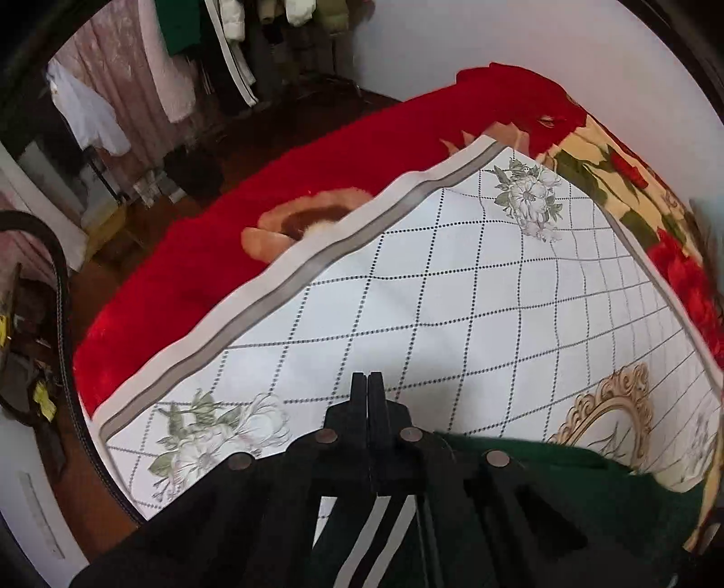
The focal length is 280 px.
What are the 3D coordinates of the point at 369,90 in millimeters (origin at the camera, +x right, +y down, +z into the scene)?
(34, -1157, 1157)

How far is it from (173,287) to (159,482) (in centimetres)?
21.1

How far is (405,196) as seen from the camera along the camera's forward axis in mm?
302

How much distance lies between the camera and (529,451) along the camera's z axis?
19.6 cm

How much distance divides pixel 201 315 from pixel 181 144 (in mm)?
1278

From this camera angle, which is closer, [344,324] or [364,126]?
[344,324]

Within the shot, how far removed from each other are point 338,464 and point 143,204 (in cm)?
149.6

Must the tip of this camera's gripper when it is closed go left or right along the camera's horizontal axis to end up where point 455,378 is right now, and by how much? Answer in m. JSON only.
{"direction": "right", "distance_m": 0.082}

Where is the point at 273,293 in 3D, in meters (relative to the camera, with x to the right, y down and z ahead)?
(-0.086, -0.012, 0.256)

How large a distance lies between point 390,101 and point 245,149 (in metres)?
0.762

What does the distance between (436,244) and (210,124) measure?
4.610 ft

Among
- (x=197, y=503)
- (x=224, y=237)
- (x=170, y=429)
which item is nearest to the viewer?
(x=197, y=503)

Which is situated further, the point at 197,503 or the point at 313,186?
the point at 313,186

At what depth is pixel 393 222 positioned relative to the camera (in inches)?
11.64

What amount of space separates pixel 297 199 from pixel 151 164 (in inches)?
48.90

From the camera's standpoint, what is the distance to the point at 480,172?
333mm

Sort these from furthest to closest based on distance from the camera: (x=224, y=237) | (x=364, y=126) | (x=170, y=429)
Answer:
(x=364, y=126) > (x=224, y=237) > (x=170, y=429)

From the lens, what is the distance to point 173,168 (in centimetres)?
90.7

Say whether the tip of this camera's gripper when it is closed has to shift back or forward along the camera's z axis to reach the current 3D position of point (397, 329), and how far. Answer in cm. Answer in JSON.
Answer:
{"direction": "forward", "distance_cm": 11.9}

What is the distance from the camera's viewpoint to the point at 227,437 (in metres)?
0.199

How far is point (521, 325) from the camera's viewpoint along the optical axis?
250 mm

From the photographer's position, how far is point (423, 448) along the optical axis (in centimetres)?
7.4

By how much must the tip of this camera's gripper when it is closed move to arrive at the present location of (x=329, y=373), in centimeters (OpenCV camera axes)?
(-2.9, 2.3, 10.3)

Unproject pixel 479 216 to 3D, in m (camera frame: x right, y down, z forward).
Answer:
(0.140, -0.108, 0.300)

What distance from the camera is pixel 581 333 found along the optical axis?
24.4cm

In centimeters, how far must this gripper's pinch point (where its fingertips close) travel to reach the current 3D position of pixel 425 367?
12.1

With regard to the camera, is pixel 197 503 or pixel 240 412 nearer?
pixel 197 503
